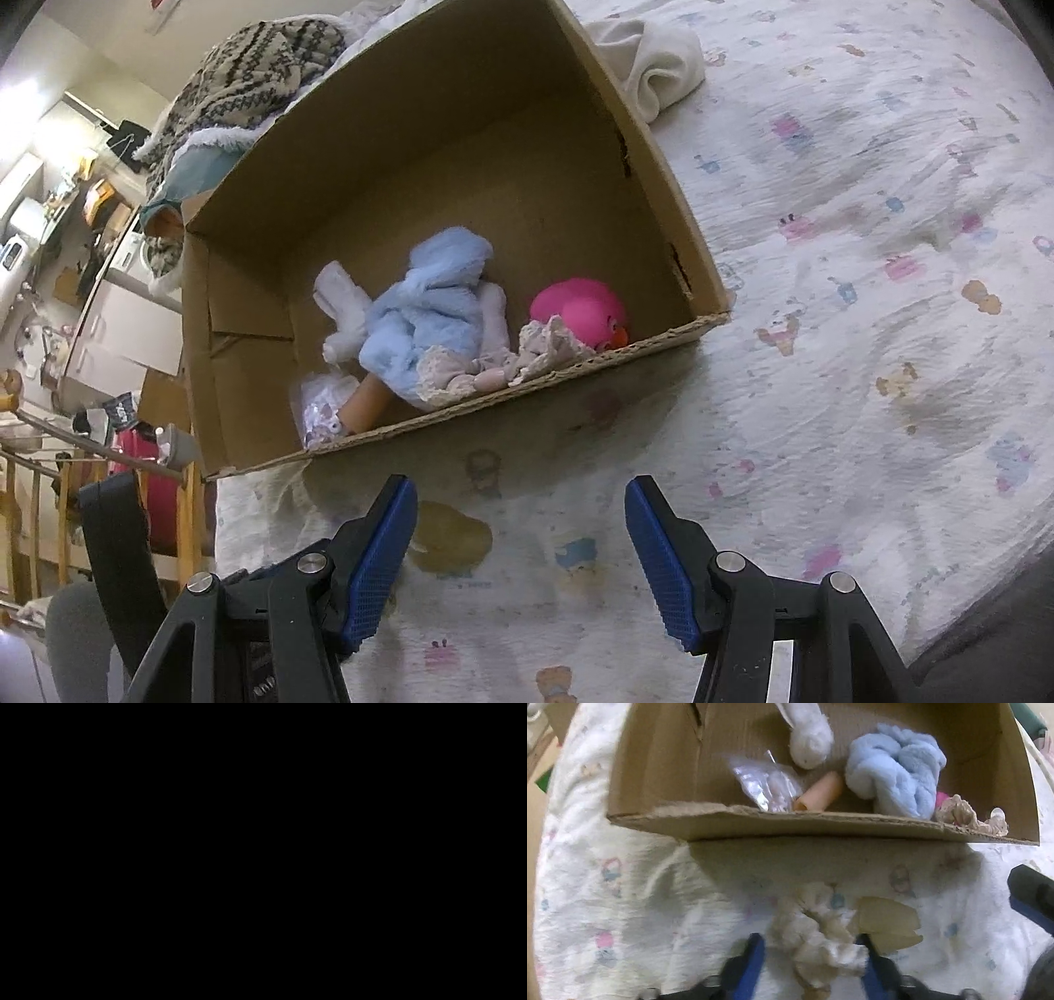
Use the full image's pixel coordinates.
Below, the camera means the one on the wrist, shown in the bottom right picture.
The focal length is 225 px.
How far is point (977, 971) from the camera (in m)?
0.146
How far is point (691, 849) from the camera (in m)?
0.125
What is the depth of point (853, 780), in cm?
13.8
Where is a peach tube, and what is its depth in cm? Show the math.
Location: (820, 797)
Opposite edges: (811, 785), (829, 806)
Span in pixels = sqrt((829 - 811)^2 + (806 - 785)^2) = 28 px
Actual span: about 1.8 cm
Distance = focal length * actual span / span in pixels = 225 * 1.8 / 28 = 14.5 cm
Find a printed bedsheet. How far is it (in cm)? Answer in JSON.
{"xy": [630, 923], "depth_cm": 10.4}
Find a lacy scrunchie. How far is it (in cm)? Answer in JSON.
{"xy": [965, 813], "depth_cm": 11.4}
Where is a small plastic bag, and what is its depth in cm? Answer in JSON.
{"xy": [761, 784], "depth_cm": 12.3}
